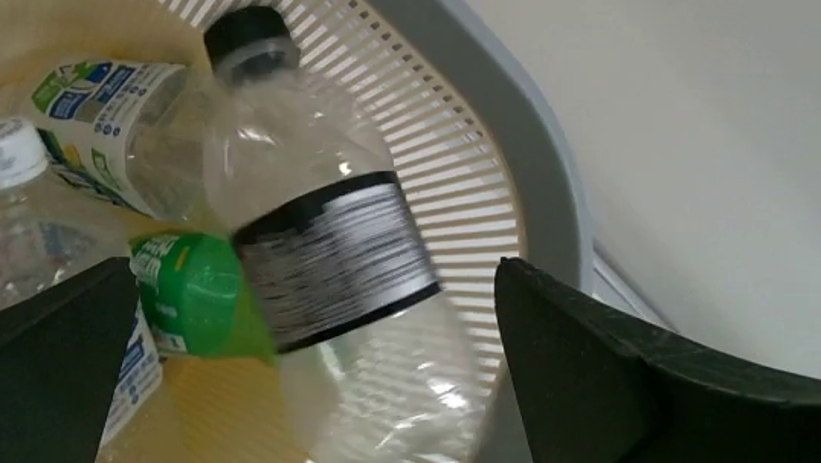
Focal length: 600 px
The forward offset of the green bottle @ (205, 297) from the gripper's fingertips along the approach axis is 5.3 centimeters.
